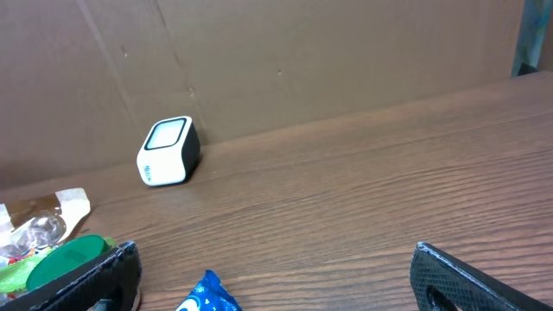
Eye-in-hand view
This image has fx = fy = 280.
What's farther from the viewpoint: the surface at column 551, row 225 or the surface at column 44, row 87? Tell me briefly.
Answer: I'd go with the surface at column 44, row 87.
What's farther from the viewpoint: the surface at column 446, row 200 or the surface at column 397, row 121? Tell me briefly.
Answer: I'd go with the surface at column 397, row 121.
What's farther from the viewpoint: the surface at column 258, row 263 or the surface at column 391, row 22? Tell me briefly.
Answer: I'd go with the surface at column 391, row 22.
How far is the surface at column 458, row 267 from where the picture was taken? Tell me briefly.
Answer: That's 7.3 cm.
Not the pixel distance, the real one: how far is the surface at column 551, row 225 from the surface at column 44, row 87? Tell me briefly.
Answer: About 85.1 cm apart.
